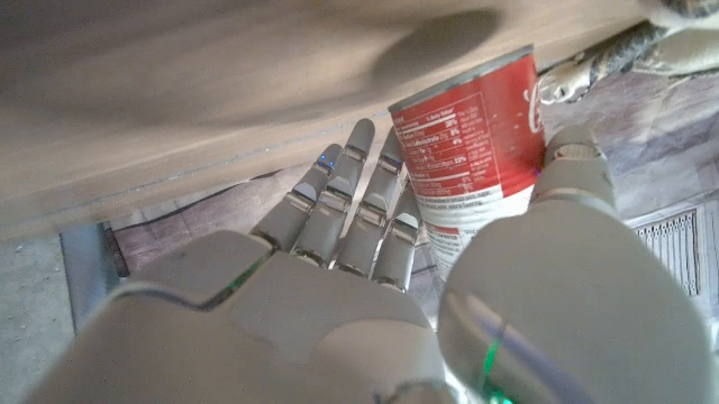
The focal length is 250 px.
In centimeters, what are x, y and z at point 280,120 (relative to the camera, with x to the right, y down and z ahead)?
(-5.5, -5.5, 16.4)

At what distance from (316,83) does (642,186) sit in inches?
27.13

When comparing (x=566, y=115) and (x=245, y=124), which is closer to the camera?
(x=245, y=124)

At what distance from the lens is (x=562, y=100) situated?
0.887 feet

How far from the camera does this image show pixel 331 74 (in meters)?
0.116

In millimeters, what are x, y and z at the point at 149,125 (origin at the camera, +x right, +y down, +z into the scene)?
(-97, -36, 113)

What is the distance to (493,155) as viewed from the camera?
0.096 m

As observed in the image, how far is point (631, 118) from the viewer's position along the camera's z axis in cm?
50.0

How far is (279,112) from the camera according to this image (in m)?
0.148

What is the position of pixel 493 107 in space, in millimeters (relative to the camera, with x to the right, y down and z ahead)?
(47, -35, 90)

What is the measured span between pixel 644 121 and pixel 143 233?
1.044 metres

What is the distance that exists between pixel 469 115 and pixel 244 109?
106 millimetres

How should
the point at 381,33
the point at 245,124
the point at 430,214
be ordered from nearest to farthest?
1. the point at 381,33
2. the point at 430,214
3. the point at 245,124

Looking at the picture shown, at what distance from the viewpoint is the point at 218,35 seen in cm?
6.8

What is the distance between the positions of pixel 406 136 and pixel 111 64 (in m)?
0.097

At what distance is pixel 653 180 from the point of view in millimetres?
498

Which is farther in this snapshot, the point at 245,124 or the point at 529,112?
the point at 245,124

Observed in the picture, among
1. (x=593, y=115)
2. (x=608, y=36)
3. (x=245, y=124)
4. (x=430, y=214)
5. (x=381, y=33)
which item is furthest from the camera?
(x=593, y=115)

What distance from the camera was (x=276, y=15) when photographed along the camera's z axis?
0.067 metres

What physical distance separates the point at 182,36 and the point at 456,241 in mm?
117

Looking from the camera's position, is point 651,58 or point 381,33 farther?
point 651,58

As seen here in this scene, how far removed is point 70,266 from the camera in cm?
47.4

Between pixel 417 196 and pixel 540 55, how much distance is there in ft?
0.571
